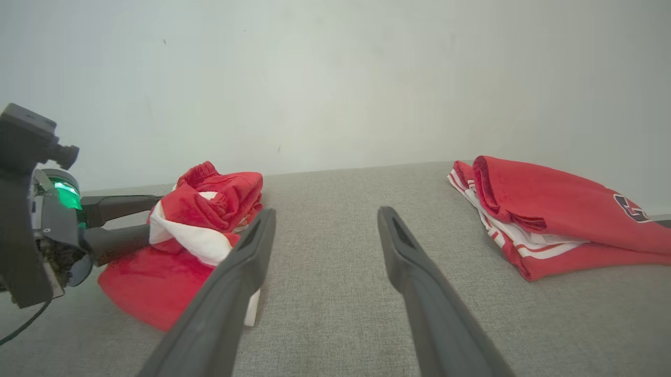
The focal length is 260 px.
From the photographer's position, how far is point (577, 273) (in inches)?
8.81

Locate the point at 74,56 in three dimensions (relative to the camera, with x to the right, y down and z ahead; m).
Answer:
(-0.546, -0.317, 0.506)

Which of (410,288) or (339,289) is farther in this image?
(339,289)

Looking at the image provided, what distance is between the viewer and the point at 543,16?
46.5 centimetres

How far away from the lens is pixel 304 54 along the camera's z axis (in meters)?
0.507

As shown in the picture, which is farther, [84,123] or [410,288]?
[84,123]

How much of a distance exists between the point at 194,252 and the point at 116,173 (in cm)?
62.9

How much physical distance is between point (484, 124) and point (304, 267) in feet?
1.778

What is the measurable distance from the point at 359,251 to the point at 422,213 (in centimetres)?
10.3

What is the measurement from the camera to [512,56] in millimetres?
501

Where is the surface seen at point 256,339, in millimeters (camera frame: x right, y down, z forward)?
(-59, 99, 192)

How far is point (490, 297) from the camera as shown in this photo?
210 millimetres

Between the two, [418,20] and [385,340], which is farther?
[418,20]

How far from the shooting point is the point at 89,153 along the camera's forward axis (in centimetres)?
60.9

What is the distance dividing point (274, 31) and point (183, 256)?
1.531ft

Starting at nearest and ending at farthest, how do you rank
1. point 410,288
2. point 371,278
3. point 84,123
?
point 410,288 < point 371,278 < point 84,123

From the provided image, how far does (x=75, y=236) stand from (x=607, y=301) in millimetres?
417

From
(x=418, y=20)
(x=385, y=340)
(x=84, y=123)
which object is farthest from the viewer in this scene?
(x=84, y=123)

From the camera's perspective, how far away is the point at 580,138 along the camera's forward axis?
22.59 inches

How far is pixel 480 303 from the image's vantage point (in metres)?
0.206

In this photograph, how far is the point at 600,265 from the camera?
0.226 metres

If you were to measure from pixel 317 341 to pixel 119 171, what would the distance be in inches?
28.33

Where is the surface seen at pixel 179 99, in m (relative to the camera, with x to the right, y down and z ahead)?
(-0.338, -0.236, 0.550)
